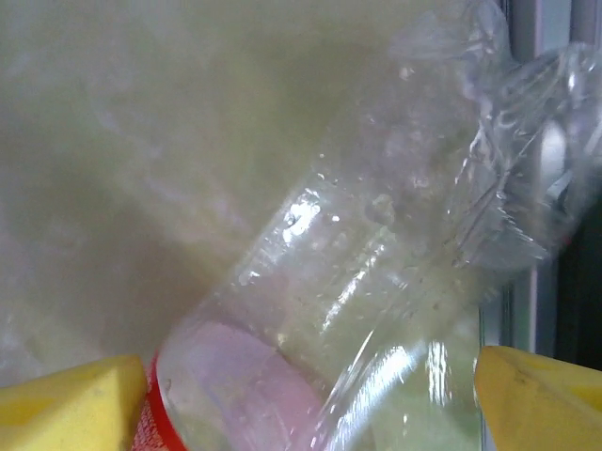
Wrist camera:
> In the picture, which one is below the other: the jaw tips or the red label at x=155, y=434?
The red label at x=155, y=434.
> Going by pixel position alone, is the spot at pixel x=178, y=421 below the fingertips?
Yes.
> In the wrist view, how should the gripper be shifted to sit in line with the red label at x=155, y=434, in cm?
Left 4.0 cm, down 1.6 cm.
